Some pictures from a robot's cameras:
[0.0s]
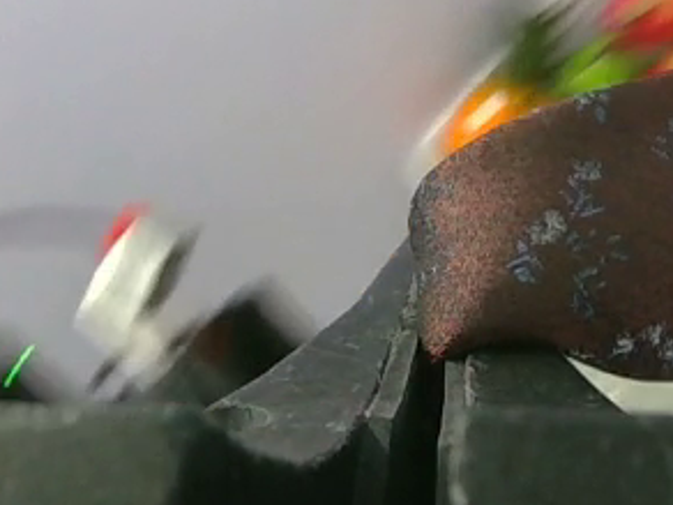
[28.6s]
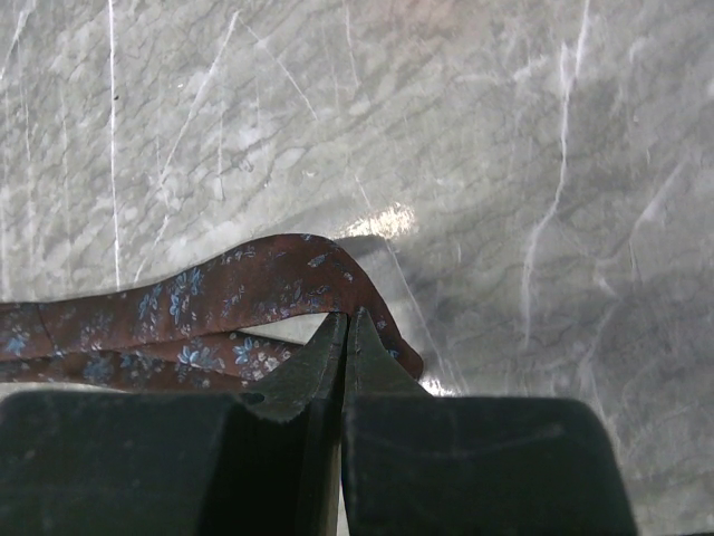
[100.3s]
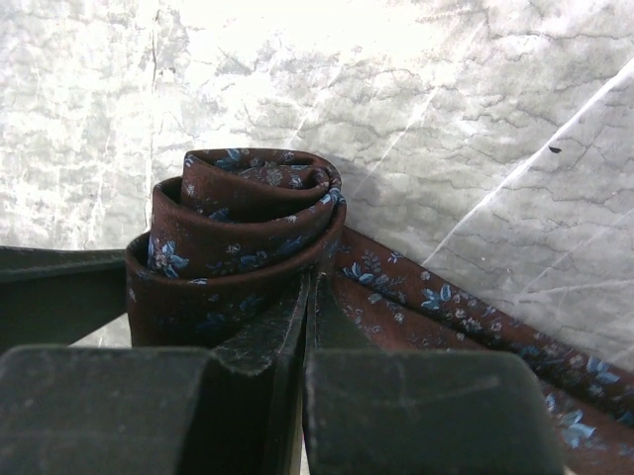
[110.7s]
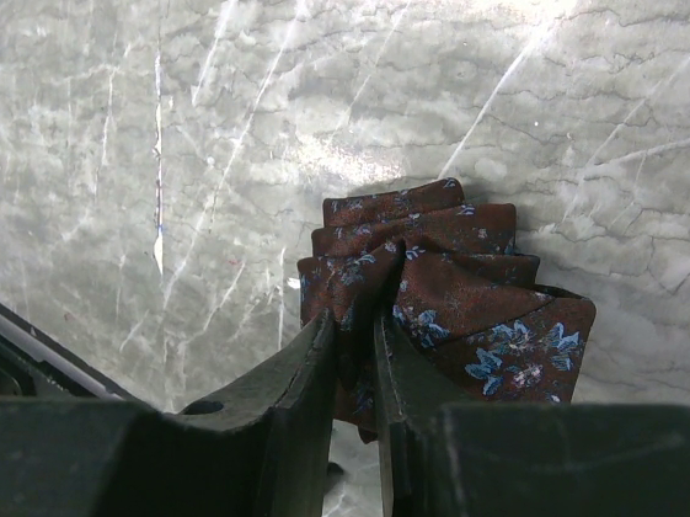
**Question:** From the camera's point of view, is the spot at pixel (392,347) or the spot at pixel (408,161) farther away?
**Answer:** the spot at pixel (408,161)

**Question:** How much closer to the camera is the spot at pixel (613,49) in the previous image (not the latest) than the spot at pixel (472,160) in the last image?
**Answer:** 0.038 m

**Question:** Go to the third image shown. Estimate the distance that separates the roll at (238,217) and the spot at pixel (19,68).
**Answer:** about 0.185 m

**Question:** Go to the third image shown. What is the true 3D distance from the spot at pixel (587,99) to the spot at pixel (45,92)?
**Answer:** about 0.250 m

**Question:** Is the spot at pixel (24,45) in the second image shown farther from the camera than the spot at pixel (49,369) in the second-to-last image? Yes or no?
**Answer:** yes

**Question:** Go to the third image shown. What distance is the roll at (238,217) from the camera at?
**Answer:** about 0.118 m

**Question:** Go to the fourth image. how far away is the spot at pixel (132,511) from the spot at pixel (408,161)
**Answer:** about 0.145 m

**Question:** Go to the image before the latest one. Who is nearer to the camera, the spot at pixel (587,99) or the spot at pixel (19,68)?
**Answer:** the spot at pixel (587,99)

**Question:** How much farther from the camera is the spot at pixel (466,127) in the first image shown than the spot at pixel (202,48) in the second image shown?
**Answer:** 0.579 m

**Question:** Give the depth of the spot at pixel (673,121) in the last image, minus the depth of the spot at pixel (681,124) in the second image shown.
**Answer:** -0.024 m

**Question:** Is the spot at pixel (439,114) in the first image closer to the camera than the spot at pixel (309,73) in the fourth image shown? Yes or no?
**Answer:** no

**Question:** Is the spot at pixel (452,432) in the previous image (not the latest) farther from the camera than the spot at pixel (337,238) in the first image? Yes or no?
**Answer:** no

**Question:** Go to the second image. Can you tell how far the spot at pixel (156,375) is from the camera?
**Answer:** about 0.233 m

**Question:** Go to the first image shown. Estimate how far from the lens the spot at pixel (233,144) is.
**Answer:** about 0.806 m

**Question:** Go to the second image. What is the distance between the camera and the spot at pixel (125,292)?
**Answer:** about 0.243 m

